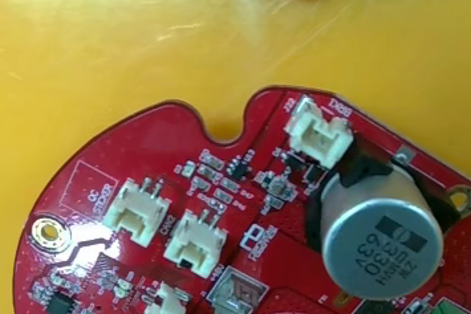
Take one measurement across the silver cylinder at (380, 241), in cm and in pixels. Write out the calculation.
True span ≈ 1.9 cm
Endpoints: (372, 177), (389, 299)
Apparent span = √((389 - 372)² + (299 - 177)²) = 123 px
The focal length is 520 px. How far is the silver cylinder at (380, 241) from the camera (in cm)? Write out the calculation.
Distance = focal length · true span / apparent span = 520 · 1.9 / 123 = 8.0 cm
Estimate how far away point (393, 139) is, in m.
0.085
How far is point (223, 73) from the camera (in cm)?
9.4
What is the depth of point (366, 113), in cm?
8.5
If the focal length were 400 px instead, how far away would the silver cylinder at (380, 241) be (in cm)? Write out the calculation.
Distance = focal length · true span / apparent span = 400 · 1.9 / 123 = 6.2 cm
